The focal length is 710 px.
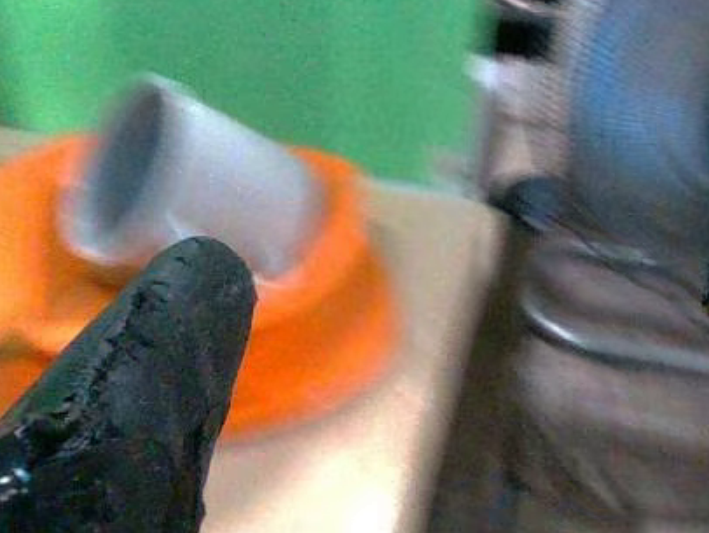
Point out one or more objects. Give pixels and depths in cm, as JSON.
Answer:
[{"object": "mug", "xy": [191, 177], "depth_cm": 29.6}]

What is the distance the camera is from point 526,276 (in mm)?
829

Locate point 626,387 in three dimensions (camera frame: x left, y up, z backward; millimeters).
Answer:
(-272, -121, -690)

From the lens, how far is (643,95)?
62.8 cm

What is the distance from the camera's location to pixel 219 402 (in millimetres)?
88

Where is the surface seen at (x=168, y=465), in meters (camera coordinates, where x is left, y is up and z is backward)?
(0.018, -0.019, -0.073)

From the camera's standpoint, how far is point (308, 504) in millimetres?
261

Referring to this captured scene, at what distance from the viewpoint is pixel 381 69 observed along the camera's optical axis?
1.427 ft

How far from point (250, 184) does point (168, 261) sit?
23.2cm

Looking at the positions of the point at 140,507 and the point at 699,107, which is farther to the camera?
the point at 699,107

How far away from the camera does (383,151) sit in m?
0.462

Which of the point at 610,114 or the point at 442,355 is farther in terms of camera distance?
the point at 610,114

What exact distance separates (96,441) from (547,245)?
84.5 cm

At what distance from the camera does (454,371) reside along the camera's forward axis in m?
0.343

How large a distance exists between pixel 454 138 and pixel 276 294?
0.615 ft

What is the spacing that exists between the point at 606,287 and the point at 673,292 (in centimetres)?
7.4

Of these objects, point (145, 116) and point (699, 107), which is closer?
point (145, 116)

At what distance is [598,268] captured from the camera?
2.729ft
